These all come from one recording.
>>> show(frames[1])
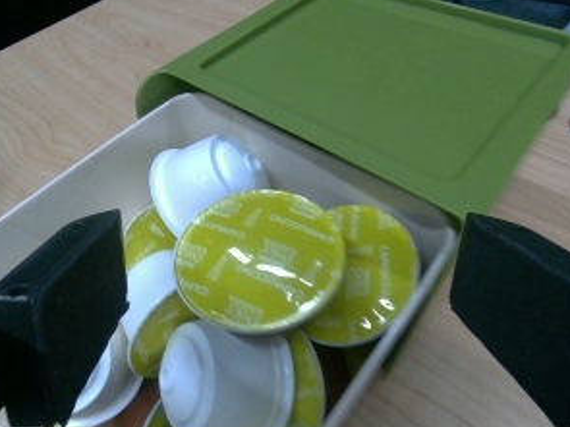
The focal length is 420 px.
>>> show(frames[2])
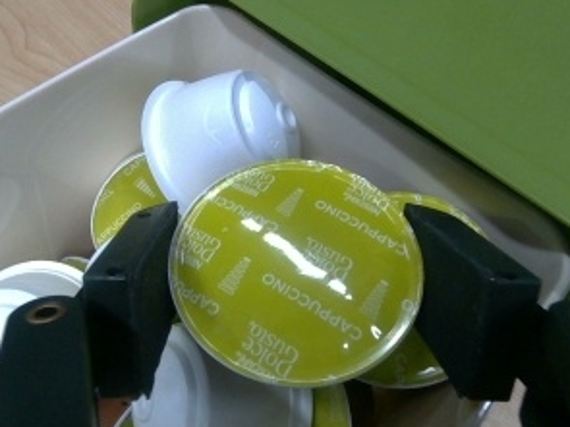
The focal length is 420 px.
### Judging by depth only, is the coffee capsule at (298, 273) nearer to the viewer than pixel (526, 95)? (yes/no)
Yes

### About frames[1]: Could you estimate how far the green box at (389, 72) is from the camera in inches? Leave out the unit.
7.0

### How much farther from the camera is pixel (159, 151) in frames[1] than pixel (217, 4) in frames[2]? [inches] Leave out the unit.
2.2

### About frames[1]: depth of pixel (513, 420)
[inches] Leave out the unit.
8.2

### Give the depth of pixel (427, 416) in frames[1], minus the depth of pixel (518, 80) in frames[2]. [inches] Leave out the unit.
3.7

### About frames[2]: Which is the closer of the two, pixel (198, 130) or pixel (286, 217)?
pixel (286, 217)

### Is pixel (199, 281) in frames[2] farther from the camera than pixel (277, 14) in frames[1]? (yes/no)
No

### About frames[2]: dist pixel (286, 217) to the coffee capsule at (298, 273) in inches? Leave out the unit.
0.4

